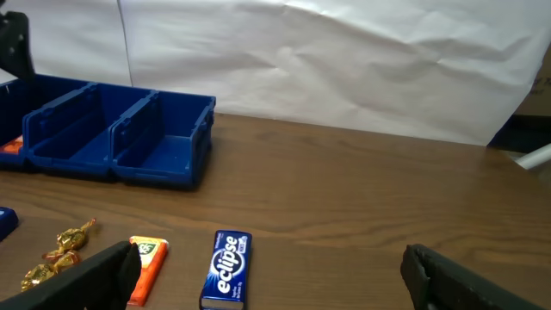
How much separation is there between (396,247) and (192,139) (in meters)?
0.285

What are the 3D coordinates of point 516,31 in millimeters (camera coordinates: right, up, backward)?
(450, 234, -519)

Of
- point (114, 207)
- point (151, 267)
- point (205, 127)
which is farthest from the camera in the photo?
point (205, 127)

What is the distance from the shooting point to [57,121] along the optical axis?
0.375 metres

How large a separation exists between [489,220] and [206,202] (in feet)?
1.344

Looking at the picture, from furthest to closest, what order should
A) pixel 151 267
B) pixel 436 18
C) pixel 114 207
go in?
1. pixel 436 18
2. pixel 114 207
3. pixel 151 267

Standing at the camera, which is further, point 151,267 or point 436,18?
point 436,18

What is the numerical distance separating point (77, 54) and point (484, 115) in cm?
85.8

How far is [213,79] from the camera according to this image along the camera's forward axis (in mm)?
581

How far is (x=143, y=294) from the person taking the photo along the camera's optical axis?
9.0 centimetres

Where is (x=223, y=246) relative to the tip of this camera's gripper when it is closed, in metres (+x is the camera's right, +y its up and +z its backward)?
(-0.050, -0.058, -0.179)

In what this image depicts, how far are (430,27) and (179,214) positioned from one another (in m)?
0.544

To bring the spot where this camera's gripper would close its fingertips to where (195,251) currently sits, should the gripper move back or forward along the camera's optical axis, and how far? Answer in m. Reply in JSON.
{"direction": "forward", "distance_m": 0.199}

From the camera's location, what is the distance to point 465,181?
0.504 meters

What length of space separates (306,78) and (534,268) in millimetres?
455

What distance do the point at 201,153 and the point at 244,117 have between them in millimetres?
228

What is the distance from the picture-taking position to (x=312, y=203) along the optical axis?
39.2 cm

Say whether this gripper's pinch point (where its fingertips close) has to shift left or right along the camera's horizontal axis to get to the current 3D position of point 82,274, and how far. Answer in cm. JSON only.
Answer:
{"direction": "left", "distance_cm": 4.7}

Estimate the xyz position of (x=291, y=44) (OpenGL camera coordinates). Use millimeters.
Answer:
(34, 219, -544)

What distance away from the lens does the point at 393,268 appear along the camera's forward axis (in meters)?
0.314

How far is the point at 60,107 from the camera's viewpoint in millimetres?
377

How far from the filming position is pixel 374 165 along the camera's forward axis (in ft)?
1.660

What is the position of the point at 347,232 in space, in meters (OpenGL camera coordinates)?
(0.092, -0.093, -0.354)

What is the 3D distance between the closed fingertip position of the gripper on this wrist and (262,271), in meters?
0.208

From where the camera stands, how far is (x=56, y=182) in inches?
14.32

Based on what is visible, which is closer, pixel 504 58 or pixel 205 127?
pixel 205 127
